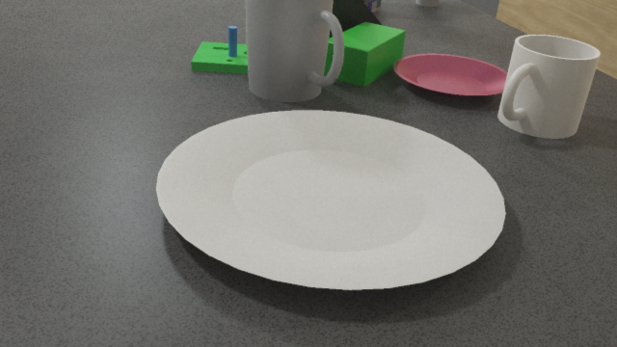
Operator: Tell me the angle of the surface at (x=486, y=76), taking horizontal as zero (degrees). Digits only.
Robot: 27
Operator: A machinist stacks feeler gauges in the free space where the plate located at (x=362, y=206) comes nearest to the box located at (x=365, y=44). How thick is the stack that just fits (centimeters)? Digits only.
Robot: 11
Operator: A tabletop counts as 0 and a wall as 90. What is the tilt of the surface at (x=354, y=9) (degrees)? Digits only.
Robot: 90
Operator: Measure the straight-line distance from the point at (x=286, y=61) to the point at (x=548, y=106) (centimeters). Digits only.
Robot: 25
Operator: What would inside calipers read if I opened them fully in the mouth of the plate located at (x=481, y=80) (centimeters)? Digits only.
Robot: 12
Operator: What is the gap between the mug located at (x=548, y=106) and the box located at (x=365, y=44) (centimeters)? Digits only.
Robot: 14
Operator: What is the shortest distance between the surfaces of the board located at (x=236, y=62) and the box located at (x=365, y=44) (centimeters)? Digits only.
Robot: 7
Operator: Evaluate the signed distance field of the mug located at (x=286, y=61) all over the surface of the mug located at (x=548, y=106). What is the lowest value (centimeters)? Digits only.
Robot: 15
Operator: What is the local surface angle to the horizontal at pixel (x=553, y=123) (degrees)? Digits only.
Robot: 90
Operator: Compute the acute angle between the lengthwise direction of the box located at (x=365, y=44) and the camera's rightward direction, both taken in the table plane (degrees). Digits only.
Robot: 59
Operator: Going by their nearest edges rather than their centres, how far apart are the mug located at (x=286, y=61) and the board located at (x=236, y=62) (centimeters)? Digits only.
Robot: 1
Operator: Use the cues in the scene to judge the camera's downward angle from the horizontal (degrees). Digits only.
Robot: 29
